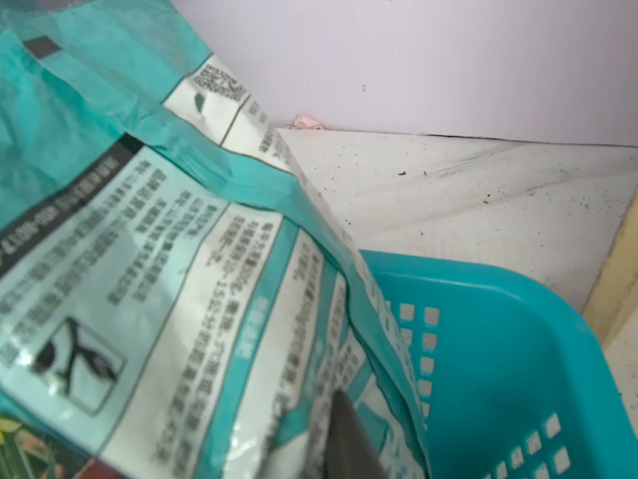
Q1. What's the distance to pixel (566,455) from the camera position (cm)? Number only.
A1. 15.9

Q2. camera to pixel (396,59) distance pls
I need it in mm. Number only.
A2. 417

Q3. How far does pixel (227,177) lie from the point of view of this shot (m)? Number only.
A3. 0.094

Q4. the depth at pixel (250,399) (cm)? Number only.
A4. 6.9

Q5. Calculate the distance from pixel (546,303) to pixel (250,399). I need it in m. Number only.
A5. 0.150

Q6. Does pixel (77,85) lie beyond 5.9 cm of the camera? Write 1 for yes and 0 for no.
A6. 1

